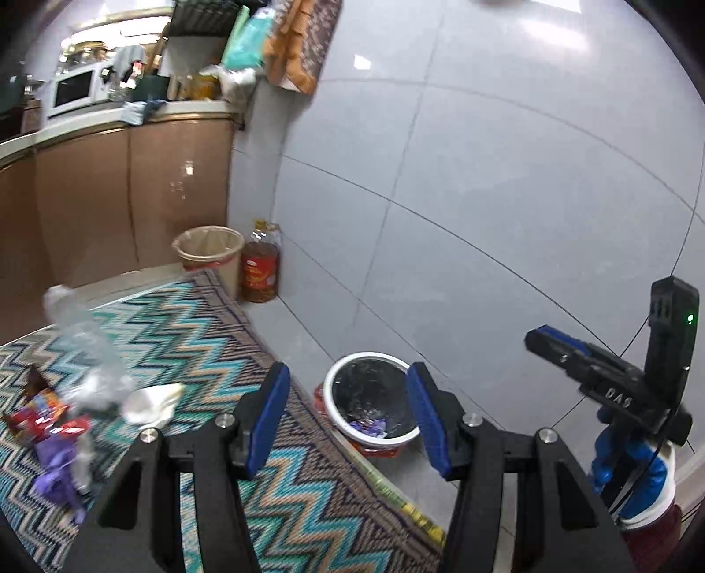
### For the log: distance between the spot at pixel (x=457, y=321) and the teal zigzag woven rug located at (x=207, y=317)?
approx 48.6cm

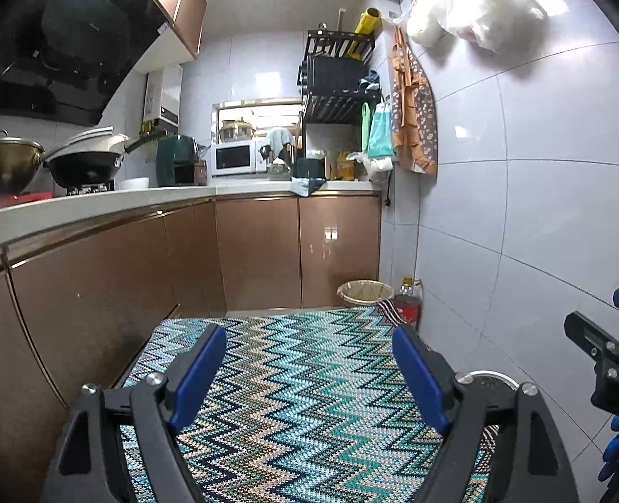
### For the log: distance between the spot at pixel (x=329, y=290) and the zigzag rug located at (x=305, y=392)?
approx 111.5cm

